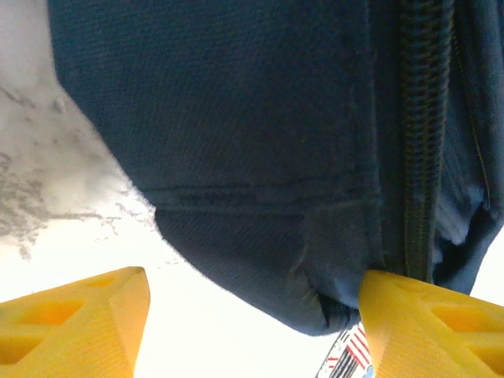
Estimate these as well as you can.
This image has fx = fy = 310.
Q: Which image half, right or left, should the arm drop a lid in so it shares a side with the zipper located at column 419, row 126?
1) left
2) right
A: 2)
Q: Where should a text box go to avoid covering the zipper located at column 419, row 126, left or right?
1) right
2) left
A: 2)
